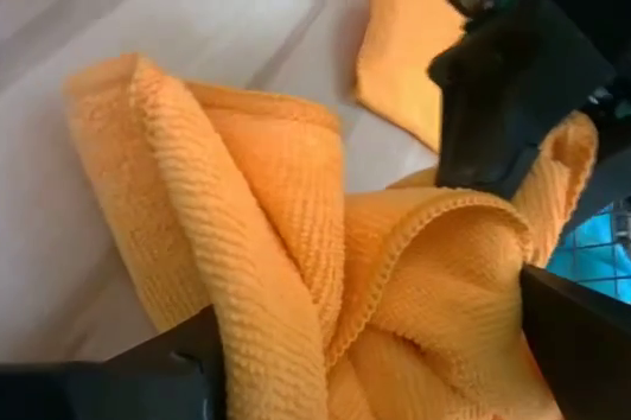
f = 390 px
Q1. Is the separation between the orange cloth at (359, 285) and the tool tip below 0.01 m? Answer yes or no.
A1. No

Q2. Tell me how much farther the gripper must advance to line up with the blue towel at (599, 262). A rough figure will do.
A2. Approx. 0.18 m

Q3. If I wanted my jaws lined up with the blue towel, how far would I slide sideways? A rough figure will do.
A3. Right: 0.17 m

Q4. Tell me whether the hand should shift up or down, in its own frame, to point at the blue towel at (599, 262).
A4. Down

